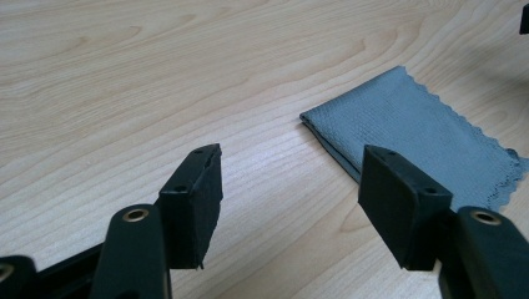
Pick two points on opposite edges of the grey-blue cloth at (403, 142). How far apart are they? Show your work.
Physical span ≈ 12.5 cm
Endpoints: (341, 96), (496, 210)
Apparent span = √((496 − 341)² + (210 − 96)²) = 192 px
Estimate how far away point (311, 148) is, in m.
0.184
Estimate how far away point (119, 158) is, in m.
0.159
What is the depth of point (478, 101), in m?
0.239
